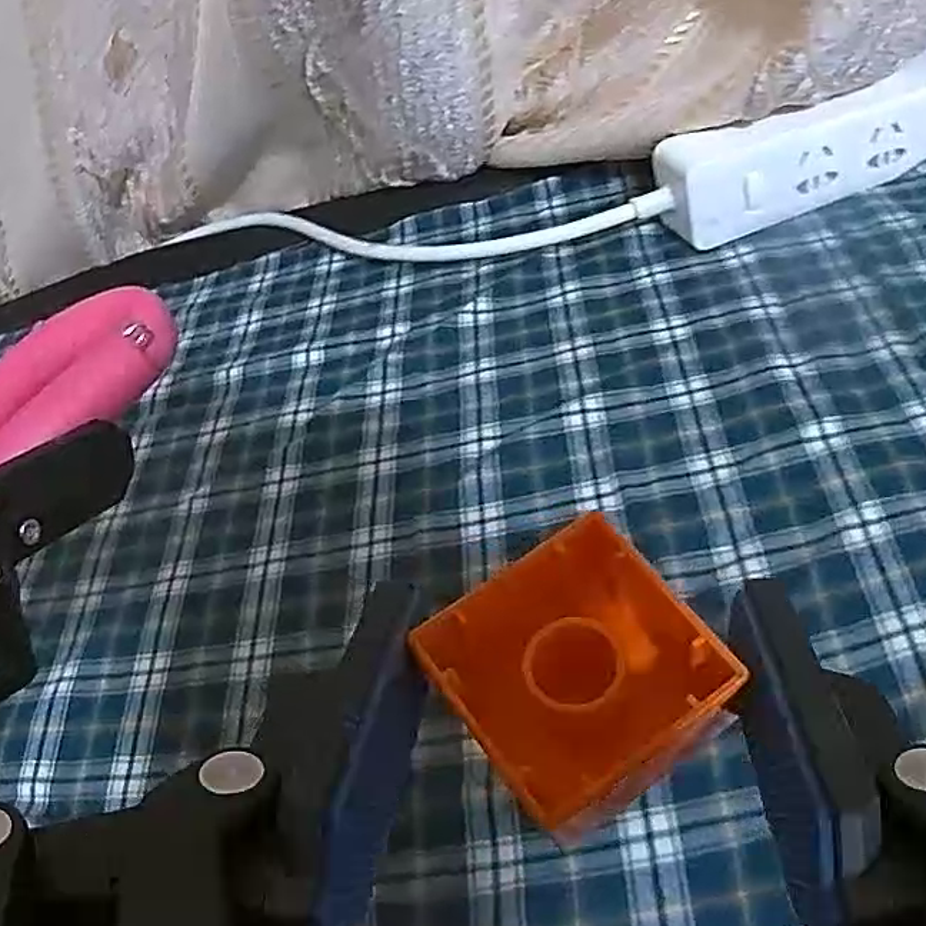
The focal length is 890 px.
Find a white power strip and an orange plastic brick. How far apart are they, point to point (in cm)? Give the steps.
White power strip: pixel (743, 177), depth ≈ 36.5 cm
Orange plastic brick: pixel (578, 668), depth ≈ 10.4 cm
Offset in the image plane ≈ 13.7 cm
Depth offset = 36.5 - 10.4 = 26.1 cm
Total distance = √(offset in the image plane² + depth offset²) = √(13.7² + 26.1²) = 29.5 cm
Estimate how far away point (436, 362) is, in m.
0.349
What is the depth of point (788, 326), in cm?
32.9
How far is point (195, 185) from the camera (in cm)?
43.3
